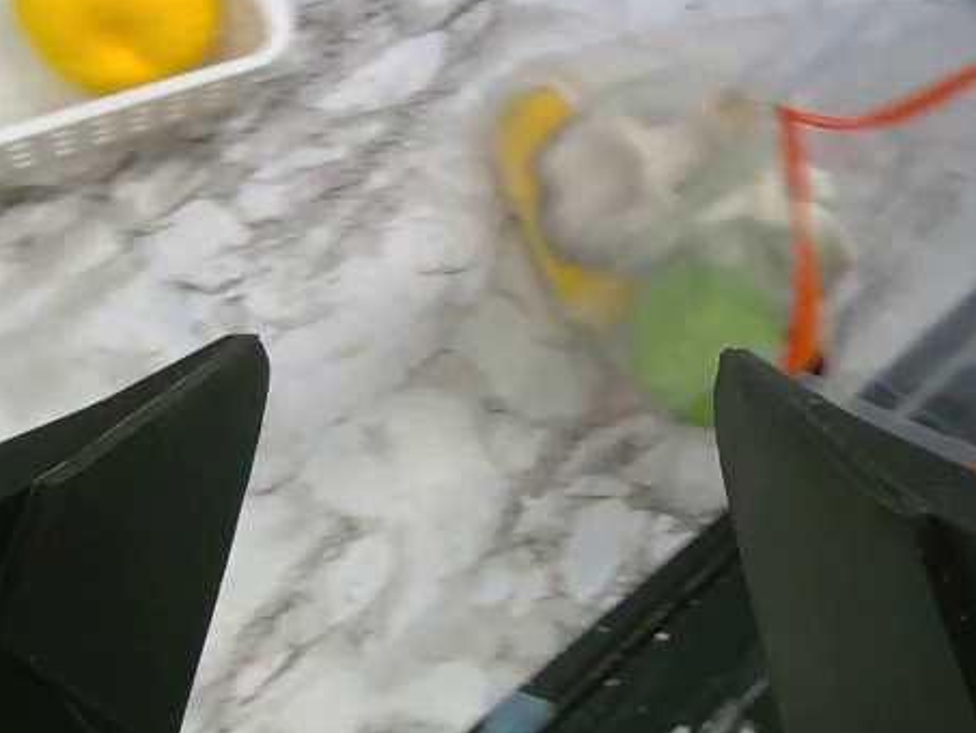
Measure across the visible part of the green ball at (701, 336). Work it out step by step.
True size ≈ 6.2 cm
Edge pixels: (660, 402), (741, 274)
Size in the image = √((741 − 660)² + (402 − 274)²) = 151 px
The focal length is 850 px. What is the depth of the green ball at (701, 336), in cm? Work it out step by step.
Distance from the camera = focal length × true size ÷ size in the image = 850 × 6.2 ÷ 151 = 34.9 cm
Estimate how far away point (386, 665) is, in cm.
38.1
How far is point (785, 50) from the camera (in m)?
0.531
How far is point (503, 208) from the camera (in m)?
0.434
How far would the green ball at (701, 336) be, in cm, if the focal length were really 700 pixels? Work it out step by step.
Distance from the camera = focal length × true size ÷ size in the image = 700 × 6.2 ÷ 151 = 28.7 cm
